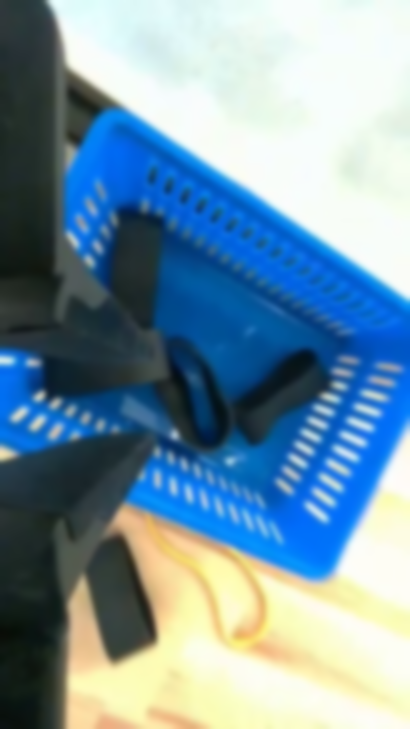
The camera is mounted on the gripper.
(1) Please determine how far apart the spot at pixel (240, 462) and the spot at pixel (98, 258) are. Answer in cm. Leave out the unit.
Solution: 11.8
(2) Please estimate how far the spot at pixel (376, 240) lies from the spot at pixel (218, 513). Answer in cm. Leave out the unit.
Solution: 16.3
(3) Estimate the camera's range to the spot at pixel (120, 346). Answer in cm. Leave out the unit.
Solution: 7.9
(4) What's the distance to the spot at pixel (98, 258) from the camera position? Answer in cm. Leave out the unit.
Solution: 16.2
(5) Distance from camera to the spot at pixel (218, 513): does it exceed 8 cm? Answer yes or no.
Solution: Yes.
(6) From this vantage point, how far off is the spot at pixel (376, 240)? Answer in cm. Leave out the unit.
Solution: 20.1
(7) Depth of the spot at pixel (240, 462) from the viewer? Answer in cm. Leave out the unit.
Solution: 18.7
